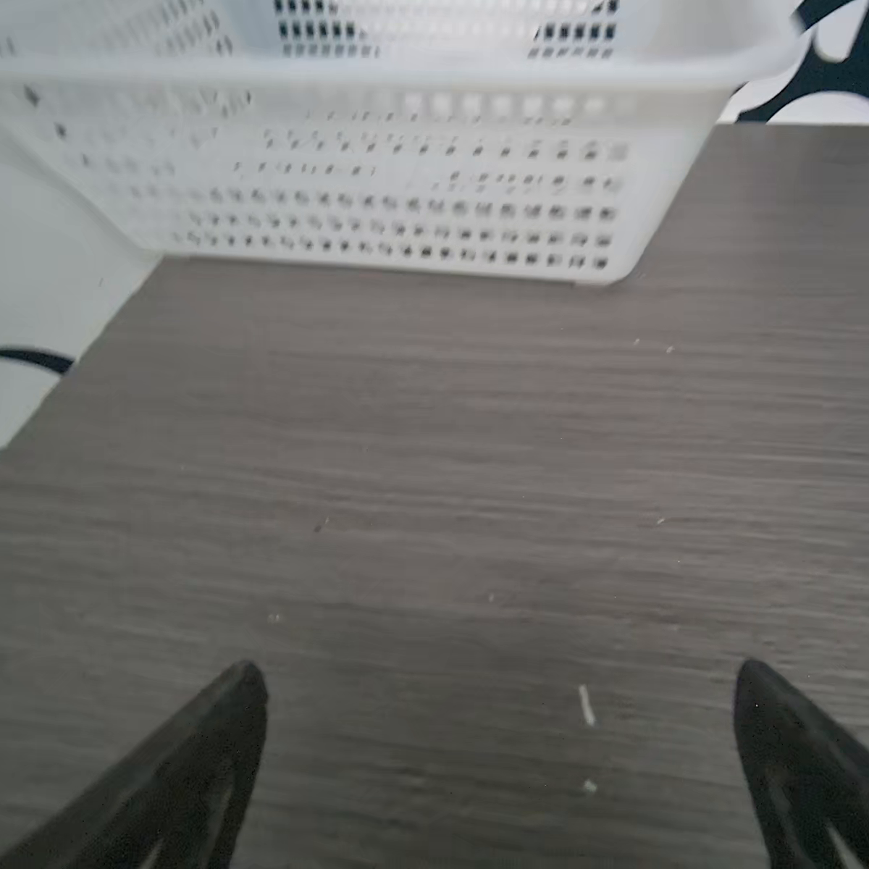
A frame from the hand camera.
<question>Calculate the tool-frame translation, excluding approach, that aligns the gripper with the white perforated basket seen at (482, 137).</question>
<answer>Left by 1 millimetre, then up by 94 millimetres.</answer>
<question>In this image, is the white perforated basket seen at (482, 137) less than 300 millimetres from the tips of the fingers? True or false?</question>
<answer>True.</answer>
